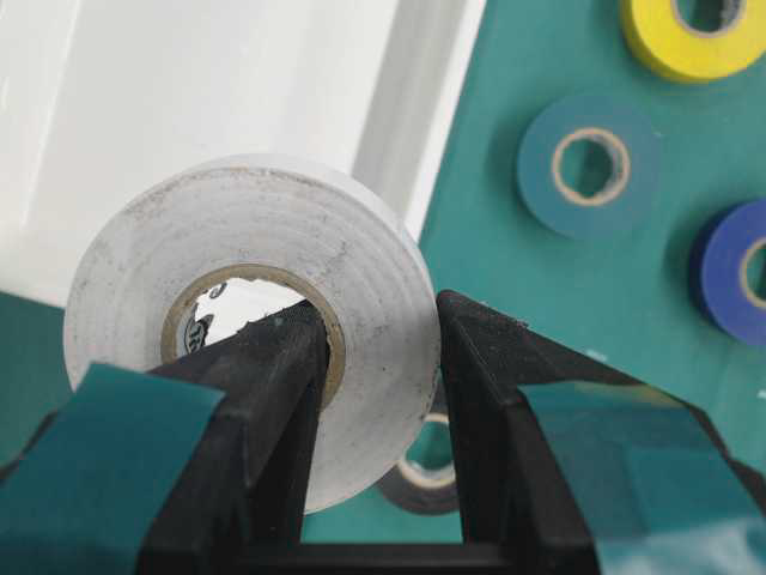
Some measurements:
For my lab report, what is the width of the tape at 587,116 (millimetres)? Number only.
70
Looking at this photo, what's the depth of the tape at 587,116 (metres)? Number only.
0.374
